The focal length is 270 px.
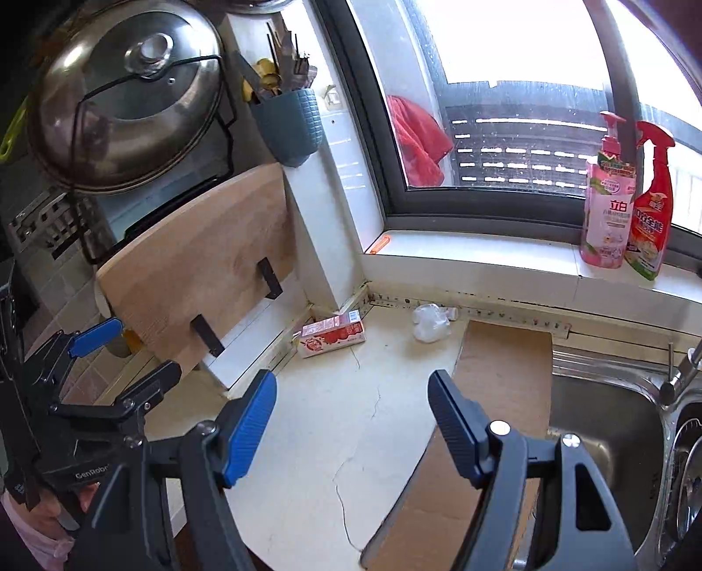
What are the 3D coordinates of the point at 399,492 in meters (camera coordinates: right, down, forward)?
(0.061, 0.241, 0.275)

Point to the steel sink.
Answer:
(606, 422)

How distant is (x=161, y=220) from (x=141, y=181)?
9.9 centimetres

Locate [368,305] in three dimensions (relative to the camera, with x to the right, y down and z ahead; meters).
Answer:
(0.036, 0.009, 0.588)

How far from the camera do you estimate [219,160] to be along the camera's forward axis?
37.0 cm

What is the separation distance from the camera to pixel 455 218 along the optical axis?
51.0 centimetres

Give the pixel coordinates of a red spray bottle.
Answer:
(652, 207)

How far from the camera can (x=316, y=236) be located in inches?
18.54

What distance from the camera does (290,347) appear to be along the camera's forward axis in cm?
55.3

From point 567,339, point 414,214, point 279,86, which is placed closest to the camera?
point 279,86

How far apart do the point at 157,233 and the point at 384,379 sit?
1.280 feet

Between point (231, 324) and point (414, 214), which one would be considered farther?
point (414, 214)

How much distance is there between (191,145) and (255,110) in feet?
0.358

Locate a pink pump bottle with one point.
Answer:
(608, 211)

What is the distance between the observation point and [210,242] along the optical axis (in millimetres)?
317

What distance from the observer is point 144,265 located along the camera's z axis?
0.237 m

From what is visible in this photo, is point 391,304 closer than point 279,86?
No

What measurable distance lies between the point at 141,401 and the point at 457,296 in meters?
0.475

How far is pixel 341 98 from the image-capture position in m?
0.433

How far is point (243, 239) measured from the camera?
1.211 feet
